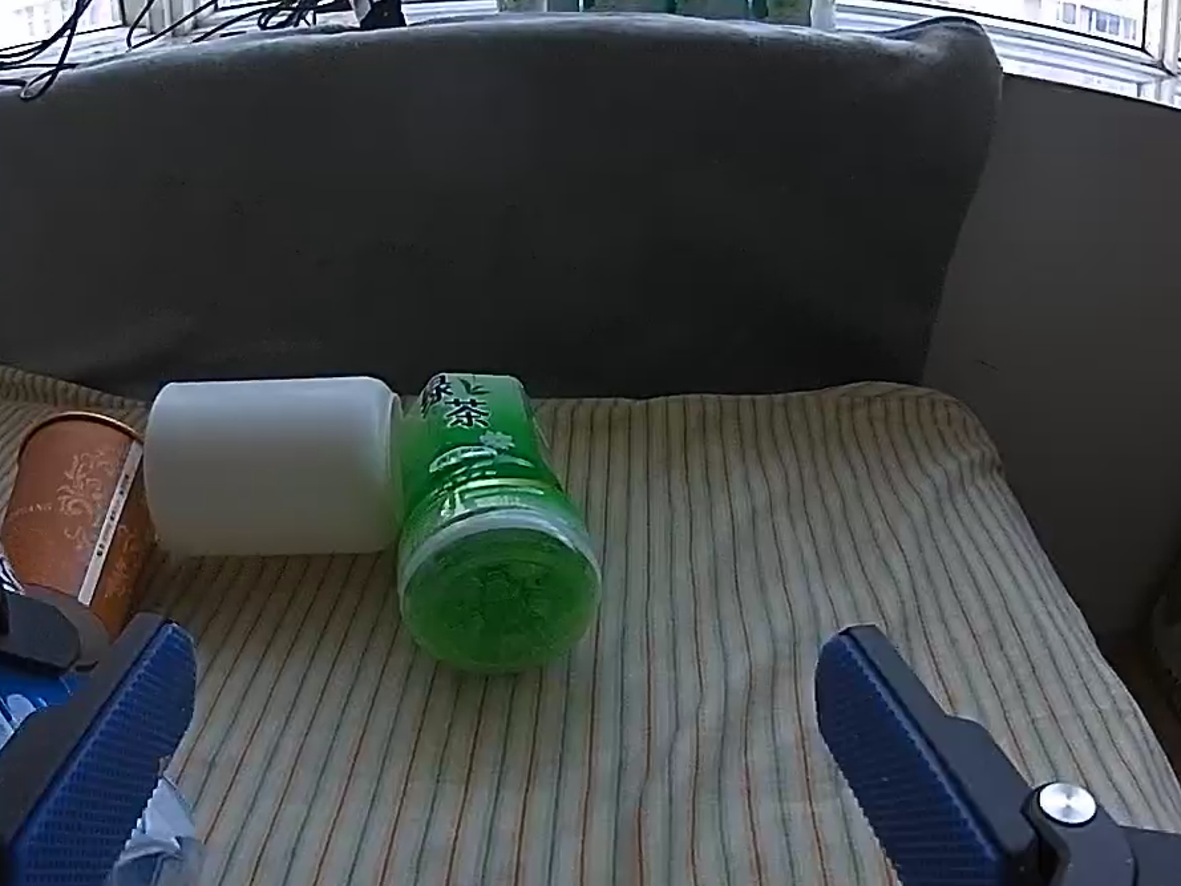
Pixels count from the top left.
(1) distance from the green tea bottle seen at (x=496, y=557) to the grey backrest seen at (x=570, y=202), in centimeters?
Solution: It comes to 24.2 centimeters.
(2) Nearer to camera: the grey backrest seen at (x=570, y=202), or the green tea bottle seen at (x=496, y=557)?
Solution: The green tea bottle is closest.
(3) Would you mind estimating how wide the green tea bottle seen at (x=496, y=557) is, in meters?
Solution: Somewhere near 0.058 meters.
